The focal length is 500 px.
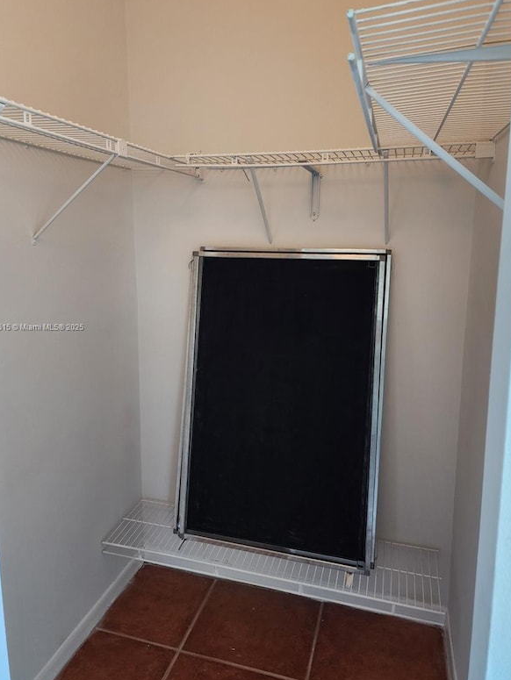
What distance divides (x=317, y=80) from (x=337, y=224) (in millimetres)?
547

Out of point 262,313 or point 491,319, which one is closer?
point 491,319

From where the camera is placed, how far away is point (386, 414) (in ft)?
6.70

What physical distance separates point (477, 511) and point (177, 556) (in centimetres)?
117

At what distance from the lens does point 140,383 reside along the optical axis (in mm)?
2317

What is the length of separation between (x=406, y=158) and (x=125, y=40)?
1.30 metres

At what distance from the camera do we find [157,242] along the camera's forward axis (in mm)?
2190

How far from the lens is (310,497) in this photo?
78.3 inches

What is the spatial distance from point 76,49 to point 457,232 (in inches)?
60.2

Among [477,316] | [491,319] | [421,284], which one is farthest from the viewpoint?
[421,284]

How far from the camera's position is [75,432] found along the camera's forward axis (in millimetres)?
1870

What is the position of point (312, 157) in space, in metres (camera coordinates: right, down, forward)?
(0.22, -0.72, 1.93)

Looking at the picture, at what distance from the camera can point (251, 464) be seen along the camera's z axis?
2058mm

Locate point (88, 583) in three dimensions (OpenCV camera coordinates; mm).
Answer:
(-661, 960, 1976)

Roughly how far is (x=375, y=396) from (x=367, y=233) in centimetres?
64

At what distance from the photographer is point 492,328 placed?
1.34 meters

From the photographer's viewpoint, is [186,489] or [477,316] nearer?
[477,316]

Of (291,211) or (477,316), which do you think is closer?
(477,316)

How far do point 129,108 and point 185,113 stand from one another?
25cm

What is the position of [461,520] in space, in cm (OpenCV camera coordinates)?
(73, 64, 177)

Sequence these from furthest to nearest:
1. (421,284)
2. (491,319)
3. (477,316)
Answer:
(421,284) → (477,316) → (491,319)

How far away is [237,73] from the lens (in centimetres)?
195

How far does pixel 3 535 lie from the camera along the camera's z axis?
1.52 metres
